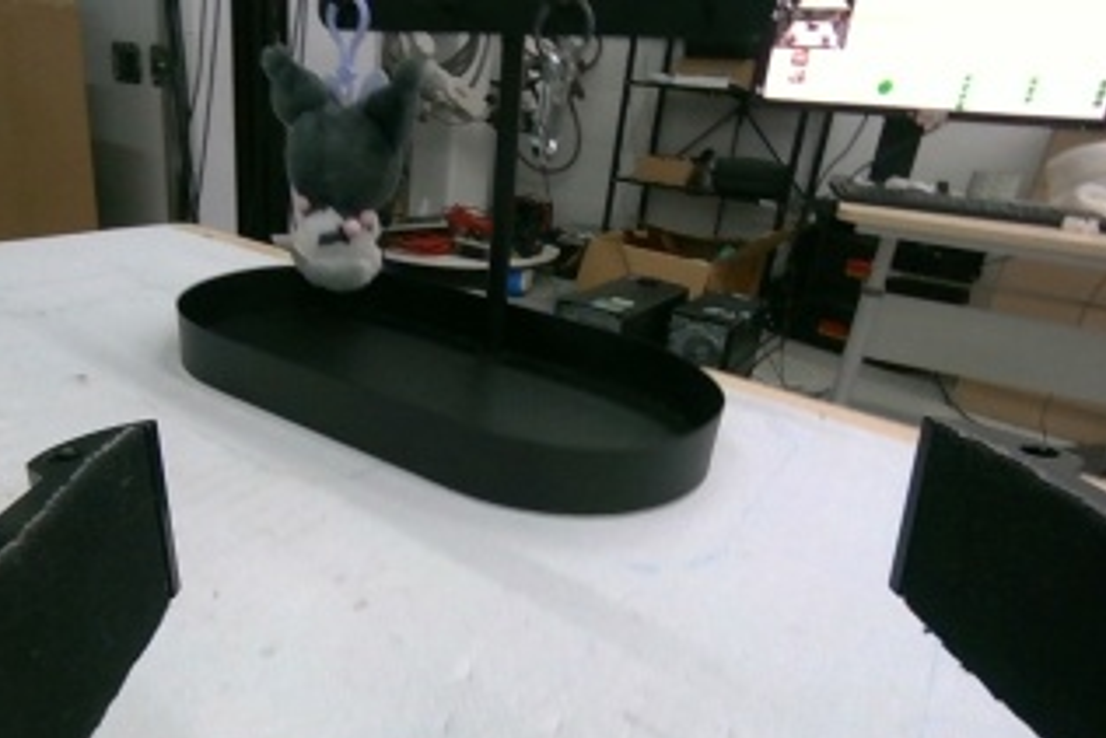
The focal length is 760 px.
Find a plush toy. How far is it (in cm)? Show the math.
Pixel: (344, 134)
Opposite edges: (321, 284), (339, 96)
Size in the image = √((339 - 321)² + (284 - 96)²) = 189 px
Physical size ≈ 10.3 cm
Depth = focal length · physical size / size in the image = 760 · 10.3 / 189 = 41.4 cm
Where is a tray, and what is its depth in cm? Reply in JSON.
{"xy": [547, 414], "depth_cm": 37.6}
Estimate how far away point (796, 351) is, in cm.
276.0
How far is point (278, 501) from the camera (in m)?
0.284
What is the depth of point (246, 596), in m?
0.233
